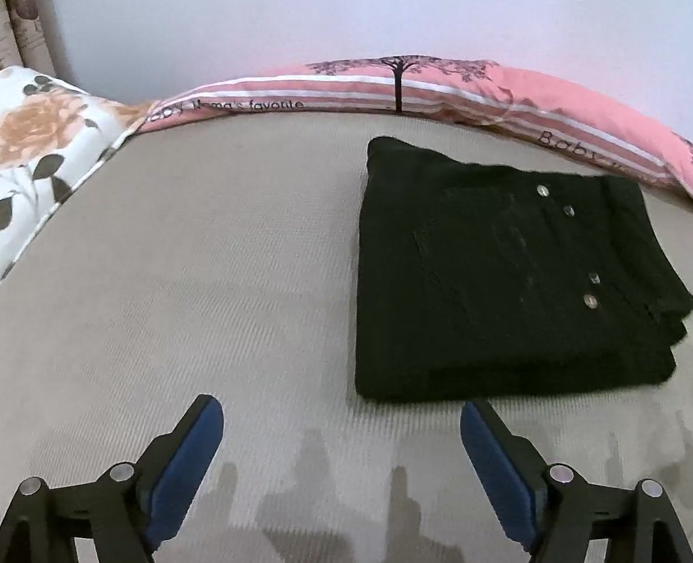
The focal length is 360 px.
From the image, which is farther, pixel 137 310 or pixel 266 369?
pixel 137 310

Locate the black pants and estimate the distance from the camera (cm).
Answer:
[506,282], 21.6 cm

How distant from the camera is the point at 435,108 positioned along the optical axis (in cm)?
39.0

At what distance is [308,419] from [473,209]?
0.629 ft

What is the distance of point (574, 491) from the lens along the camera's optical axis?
0.197 ft

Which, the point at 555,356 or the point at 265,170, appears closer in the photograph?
the point at 555,356

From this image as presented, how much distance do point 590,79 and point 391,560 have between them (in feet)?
2.251

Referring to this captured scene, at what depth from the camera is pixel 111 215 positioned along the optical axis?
0.318m

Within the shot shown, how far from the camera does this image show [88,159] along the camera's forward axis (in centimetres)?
37.7

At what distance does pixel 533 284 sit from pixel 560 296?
0.071 ft

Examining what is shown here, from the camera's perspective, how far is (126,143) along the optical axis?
0.433 meters

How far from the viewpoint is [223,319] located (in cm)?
23.3

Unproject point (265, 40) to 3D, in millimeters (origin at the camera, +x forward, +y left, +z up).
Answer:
(520, 142, 438)

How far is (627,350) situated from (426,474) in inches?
6.08

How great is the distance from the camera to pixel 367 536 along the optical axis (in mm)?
147

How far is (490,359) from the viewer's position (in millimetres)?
175

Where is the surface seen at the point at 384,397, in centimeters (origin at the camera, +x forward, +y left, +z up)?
(18.1, -2.0, -6.2)

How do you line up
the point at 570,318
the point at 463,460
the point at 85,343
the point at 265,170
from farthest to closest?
the point at 265,170, the point at 85,343, the point at 570,318, the point at 463,460

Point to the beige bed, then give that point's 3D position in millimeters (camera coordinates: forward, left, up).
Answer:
(224, 288), at (250, 90, -5)
